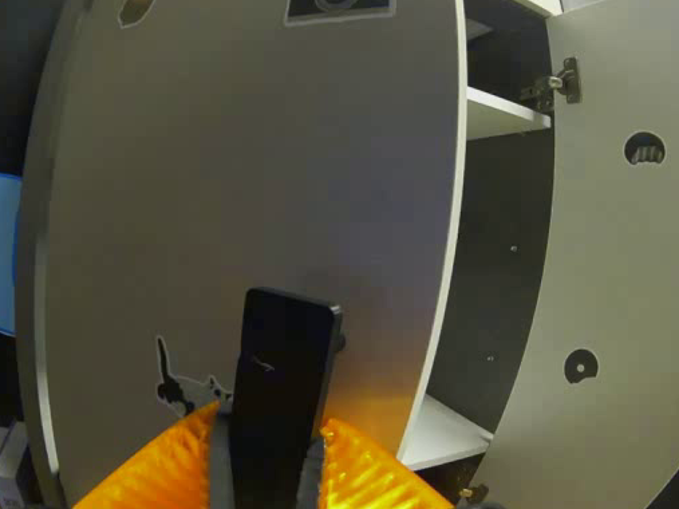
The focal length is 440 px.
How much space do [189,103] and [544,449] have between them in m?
0.51

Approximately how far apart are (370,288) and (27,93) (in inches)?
27.57

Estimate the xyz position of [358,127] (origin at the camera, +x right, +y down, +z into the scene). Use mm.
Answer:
(8, -50, 144)

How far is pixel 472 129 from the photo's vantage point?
1.809 feet

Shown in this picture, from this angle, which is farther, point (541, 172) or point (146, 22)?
point (541, 172)

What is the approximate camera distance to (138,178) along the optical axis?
7.69 inches

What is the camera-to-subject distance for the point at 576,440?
0.37 meters

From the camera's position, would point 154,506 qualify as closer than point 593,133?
Yes

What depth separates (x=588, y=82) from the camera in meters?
0.39

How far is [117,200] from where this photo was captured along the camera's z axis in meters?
0.20

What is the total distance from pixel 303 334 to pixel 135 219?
131mm

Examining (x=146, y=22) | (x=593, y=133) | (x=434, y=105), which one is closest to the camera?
(x=434, y=105)

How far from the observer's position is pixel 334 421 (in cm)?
13.3

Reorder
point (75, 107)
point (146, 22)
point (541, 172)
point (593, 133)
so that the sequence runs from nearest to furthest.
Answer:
point (146, 22), point (75, 107), point (593, 133), point (541, 172)

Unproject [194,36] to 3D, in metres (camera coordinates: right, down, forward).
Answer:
(-0.068, -0.122, 0.177)

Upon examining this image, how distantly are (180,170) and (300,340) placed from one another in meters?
0.12

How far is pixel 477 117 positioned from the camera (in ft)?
1.59

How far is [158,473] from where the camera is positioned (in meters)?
0.09

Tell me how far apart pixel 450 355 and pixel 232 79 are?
1.899 feet

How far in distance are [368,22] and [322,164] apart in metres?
0.07

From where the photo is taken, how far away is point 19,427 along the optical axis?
0.47 meters

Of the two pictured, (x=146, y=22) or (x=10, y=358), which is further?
(x=10, y=358)

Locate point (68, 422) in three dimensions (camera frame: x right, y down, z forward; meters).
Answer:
(-0.187, 0.146, 0.245)
